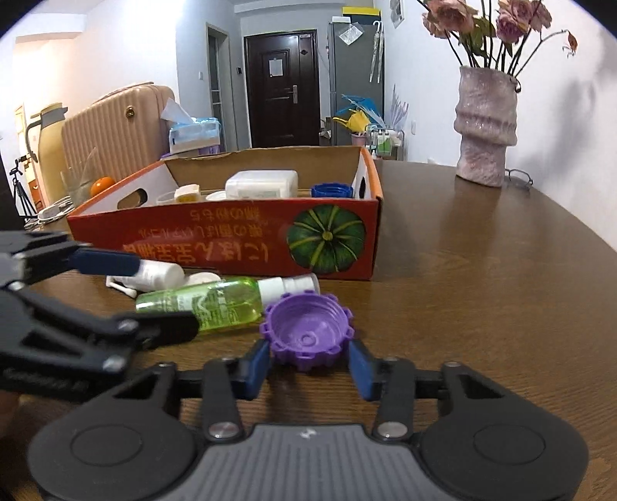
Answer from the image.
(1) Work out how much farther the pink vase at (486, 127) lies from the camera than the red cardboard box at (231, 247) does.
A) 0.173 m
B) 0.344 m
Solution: A
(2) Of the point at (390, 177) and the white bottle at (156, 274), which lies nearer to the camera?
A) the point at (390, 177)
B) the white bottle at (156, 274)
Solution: B
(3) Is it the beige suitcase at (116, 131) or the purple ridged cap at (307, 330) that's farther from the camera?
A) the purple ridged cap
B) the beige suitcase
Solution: B
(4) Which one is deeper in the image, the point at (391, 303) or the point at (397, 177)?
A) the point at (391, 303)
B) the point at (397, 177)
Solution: B
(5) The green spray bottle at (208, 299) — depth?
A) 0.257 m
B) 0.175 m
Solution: B
